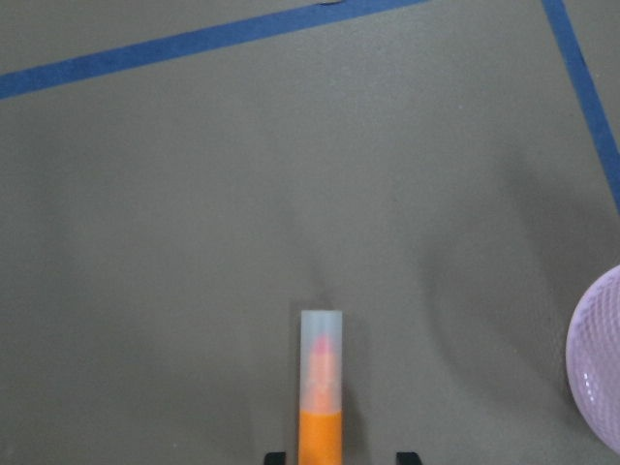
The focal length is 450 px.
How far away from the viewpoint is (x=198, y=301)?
0.177m

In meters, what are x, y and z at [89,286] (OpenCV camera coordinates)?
(-0.086, 0.020, 0.175)

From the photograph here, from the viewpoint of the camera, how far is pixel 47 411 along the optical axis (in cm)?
16.8

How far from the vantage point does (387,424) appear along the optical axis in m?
0.175

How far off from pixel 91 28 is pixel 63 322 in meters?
0.122

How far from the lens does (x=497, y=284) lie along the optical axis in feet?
0.608

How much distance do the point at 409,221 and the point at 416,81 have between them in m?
0.062

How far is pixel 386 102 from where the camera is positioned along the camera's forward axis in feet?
0.633

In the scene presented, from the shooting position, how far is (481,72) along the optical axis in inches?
7.78

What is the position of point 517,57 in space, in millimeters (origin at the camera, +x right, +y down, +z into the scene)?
(92, -79, 200)

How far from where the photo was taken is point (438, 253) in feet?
0.609

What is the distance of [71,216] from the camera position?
0.585 ft

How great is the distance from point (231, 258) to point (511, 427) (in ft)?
0.427

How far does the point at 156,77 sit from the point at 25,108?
0.054 m

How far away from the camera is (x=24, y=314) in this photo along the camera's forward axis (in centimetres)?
17.2

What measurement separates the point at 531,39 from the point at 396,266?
0.397ft

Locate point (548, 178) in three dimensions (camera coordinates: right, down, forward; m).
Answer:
(0.103, -0.024, 0.193)
